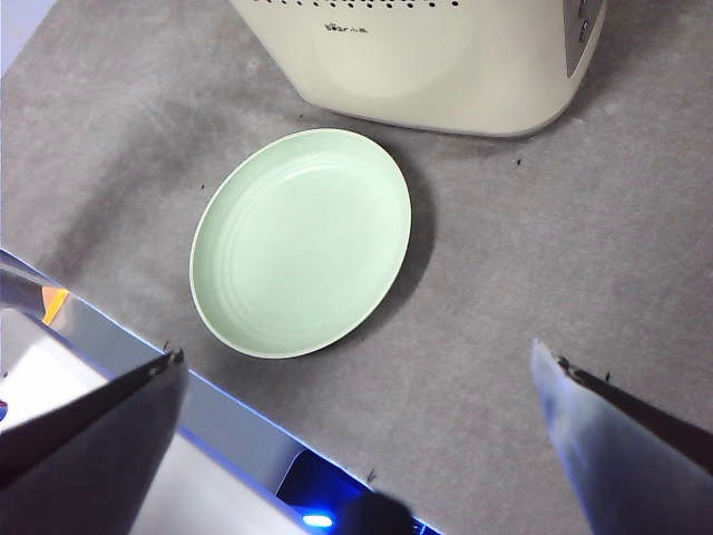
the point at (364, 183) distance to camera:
415 millimeters
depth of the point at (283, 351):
371 millimeters
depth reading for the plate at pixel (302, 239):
424 millimeters
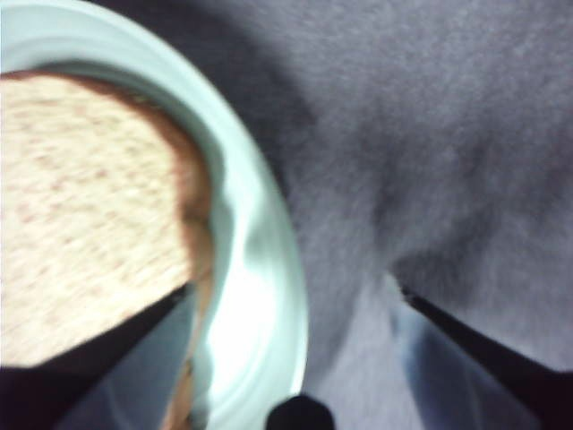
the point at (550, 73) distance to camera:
108 millimeters
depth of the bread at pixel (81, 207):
149 millimeters
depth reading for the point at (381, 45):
121 millimeters
